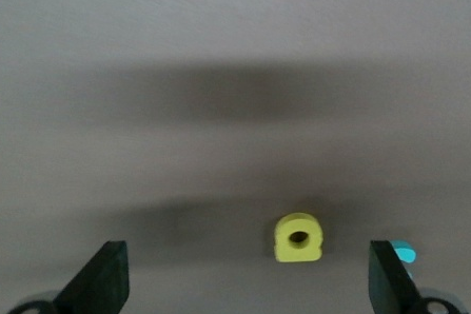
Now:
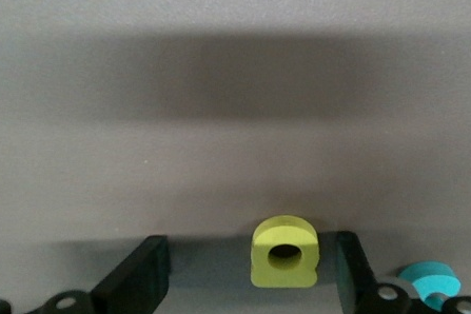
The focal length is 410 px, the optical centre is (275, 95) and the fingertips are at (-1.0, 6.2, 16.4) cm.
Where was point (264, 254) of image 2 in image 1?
[285, 239]
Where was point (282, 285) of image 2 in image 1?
[298, 259]
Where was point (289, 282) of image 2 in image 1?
[302, 258]
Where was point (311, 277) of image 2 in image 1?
[317, 253]
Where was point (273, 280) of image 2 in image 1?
[291, 257]
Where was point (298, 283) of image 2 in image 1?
[309, 258]
